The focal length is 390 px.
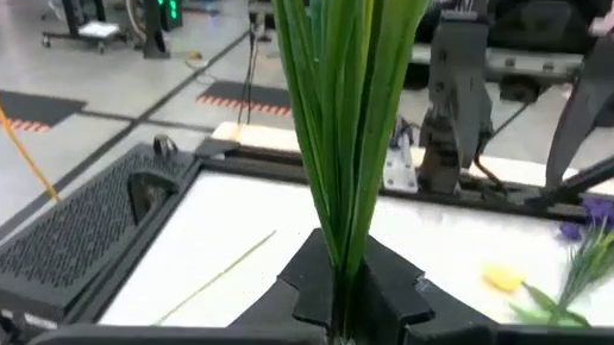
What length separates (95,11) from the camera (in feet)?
12.679

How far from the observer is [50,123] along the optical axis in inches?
95.55

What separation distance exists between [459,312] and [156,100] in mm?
3047

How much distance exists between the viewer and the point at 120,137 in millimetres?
2358

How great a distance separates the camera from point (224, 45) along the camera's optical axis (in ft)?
13.546

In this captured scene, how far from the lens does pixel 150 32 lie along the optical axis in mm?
3564

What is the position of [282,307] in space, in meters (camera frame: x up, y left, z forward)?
(-0.023, 0.004, 0.064)

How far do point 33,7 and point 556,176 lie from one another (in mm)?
6122

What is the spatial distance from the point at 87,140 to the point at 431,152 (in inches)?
90.10

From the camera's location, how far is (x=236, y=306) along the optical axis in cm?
39.3

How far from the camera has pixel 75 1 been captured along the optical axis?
140.15 inches

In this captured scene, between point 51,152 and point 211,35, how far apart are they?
2.744 m

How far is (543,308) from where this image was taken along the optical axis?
40.8 centimetres

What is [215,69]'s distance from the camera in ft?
11.510

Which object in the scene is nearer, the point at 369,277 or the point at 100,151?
the point at 369,277

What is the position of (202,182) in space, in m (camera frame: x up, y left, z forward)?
(-0.015, 0.154, 0.570)

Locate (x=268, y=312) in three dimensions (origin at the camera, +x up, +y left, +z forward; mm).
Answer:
(-23, 6, 62)

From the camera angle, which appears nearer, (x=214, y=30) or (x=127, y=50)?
(x=127, y=50)

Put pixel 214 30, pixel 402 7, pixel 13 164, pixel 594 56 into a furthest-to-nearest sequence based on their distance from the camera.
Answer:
1. pixel 214 30
2. pixel 13 164
3. pixel 594 56
4. pixel 402 7

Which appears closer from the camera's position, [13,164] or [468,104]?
[468,104]

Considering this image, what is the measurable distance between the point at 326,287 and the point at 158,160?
1.155 metres

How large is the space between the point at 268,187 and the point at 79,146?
2090mm

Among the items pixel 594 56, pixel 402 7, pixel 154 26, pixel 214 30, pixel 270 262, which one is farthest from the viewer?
pixel 214 30
